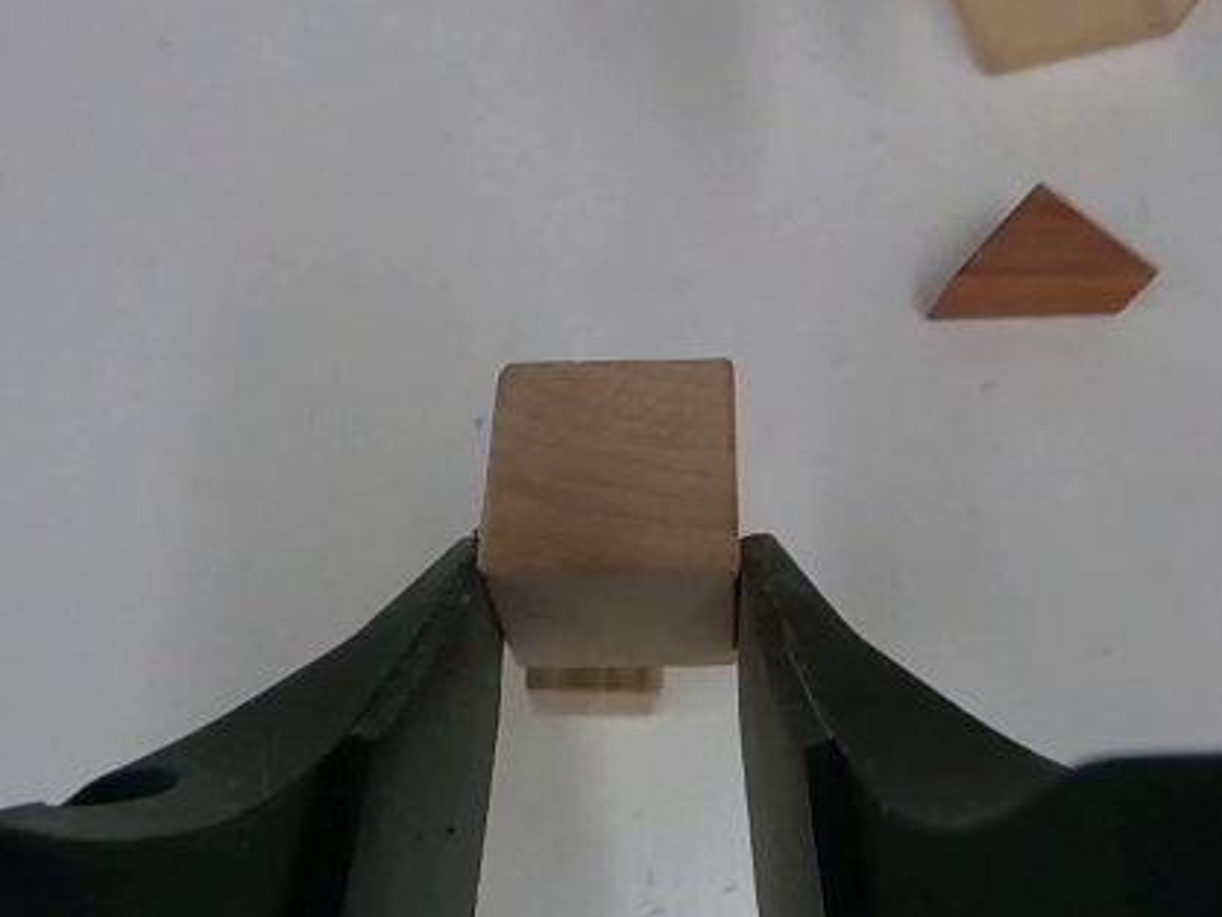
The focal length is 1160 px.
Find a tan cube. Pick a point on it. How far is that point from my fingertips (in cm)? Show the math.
Where the fingertips would meet: at (621, 566), depth ≈ 14.9 cm
Tan cube: at (613, 490), depth ≈ 13.4 cm
Forward = object depth - fingertip depth = 13.4 - 14.9 = -1.5 cm
Right of the fingertips ≈ 0.0 cm
Down from the fingertips ≈ -1.1 cm
Total distance = √(forward² + right² + down²) = √((-1.5)² + 0.0² + (-1.1)²) = 1.9 cm
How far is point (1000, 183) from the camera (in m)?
0.364
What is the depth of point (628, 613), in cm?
13.9
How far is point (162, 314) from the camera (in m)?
0.334
